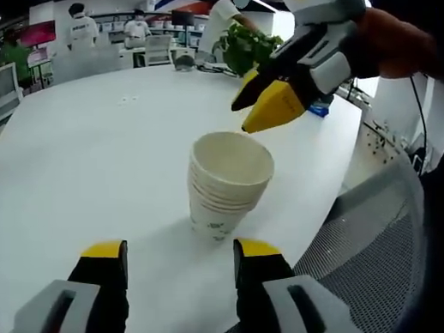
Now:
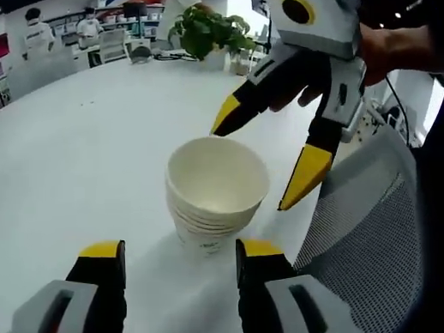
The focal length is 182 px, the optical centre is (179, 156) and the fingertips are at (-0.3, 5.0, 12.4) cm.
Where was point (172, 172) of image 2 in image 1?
[197, 152]
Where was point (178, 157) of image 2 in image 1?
[204, 142]
